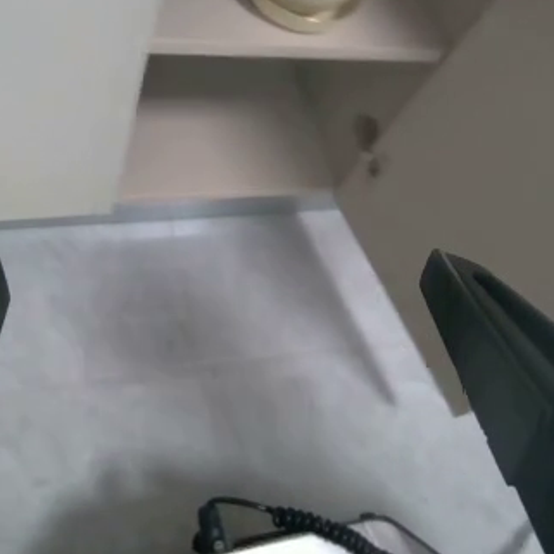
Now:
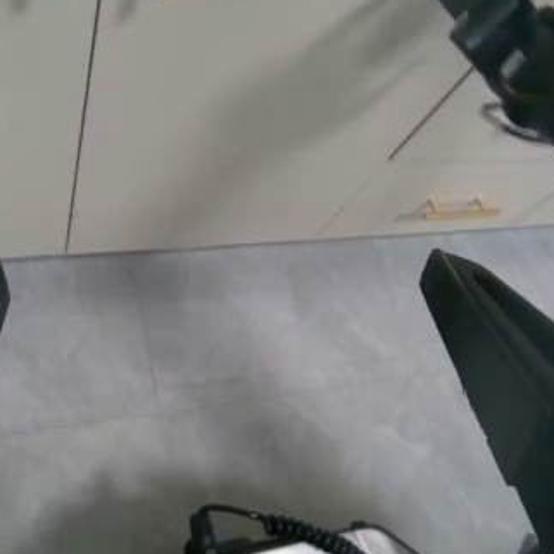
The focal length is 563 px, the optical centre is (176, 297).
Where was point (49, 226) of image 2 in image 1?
[98, 184]
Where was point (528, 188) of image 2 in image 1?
hidden
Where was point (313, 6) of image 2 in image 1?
out of view
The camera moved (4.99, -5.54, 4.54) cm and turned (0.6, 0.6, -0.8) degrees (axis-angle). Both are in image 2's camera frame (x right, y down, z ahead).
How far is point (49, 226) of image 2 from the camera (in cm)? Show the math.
Match in image 1: (98, 184)
Lens distortion: small
With the camera's turn undone = (98, 184) rotated by (-0.6, -0.6, 0.8) degrees = (94, 189)
Shift in x = 94 - 49 = 45 px
Pixels from centre = 94 - 176 = -82 px
Depth = (focal length × move right - pixels from centre × move ahead) / shift = (563 × 4.99 - (-82) × 4.54) / 45 = (2809.37 - (-372.28)) / 45 = 3181.65 / 45 = 70.7 cm
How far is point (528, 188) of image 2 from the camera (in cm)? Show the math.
Match in image 1: hidden, so can't triangulate
Depth ≈ 91.3 cm
